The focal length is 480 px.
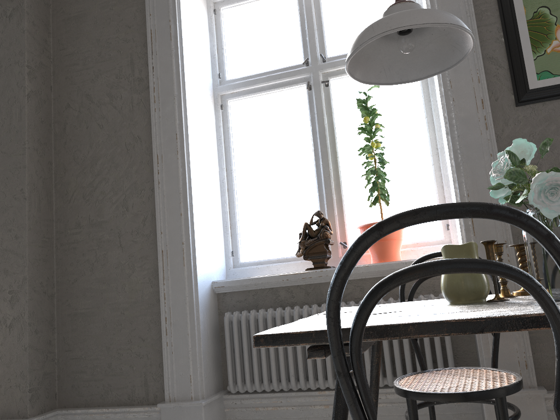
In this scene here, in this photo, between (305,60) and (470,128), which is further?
(305,60)

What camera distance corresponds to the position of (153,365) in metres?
2.56

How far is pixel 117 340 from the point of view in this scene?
104 inches

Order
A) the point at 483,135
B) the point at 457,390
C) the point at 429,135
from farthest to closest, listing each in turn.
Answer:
the point at 429,135 → the point at 483,135 → the point at 457,390

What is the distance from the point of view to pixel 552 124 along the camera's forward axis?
2.17 metres

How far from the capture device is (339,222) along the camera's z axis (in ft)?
9.15

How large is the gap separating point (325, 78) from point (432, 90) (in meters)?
0.64

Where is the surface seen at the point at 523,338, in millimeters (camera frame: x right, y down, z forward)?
(951, 548, 2069)

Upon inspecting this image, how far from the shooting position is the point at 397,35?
1523 mm

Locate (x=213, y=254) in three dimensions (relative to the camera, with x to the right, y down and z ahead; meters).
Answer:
(-0.50, 0.25, 2.77)

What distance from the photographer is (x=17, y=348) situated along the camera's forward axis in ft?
8.46

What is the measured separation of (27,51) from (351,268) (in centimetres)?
287

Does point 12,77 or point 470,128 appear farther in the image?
point 12,77

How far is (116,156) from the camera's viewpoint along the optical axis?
2801 mm

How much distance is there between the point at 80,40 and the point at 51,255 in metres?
1.32

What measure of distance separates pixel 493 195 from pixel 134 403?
2163 millimetres

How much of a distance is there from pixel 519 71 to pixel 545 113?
0.74ft

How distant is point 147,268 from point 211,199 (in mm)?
528

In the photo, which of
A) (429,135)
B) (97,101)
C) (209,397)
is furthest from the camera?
(97,101)

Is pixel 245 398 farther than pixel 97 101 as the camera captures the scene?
No

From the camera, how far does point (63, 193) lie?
2870 mm

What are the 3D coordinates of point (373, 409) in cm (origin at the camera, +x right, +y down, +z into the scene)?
(12, 32, 79)

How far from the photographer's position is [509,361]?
6.80 ft
